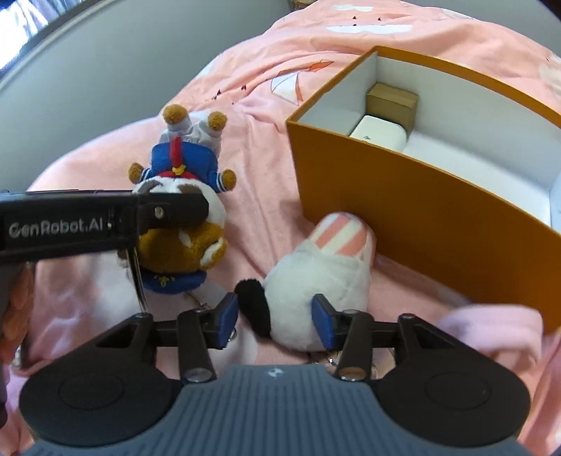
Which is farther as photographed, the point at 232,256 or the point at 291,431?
the point at 232,256

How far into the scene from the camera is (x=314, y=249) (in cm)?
18.0

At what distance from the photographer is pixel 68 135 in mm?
866

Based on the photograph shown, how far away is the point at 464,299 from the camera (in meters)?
0.185

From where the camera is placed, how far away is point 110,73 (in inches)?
34.96

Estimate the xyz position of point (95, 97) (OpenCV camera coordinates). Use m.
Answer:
(-0.849, -0.654, 0.890)

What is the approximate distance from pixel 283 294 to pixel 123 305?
11.3 cm

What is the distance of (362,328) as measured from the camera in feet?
0.267

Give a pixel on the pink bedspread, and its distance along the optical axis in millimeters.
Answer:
[263,105], 325 millimeters

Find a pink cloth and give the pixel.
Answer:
[491,333]

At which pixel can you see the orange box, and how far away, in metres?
(385,196), 0.169 metres

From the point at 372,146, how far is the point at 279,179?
0.134 meters

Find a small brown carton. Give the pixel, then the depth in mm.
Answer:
(392, 101), 260 mm

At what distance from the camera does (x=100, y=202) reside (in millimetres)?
73

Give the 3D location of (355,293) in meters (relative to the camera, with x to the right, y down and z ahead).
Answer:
(0.053, 0.038, 0.166)

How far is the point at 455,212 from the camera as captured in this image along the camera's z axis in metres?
0.135

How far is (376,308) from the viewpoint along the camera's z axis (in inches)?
8.17

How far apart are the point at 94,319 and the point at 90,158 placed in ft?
0.519

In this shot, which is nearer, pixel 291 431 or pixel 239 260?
pixel 291 431

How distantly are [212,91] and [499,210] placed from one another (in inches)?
19.98

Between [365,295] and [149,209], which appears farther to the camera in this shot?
[365,295]
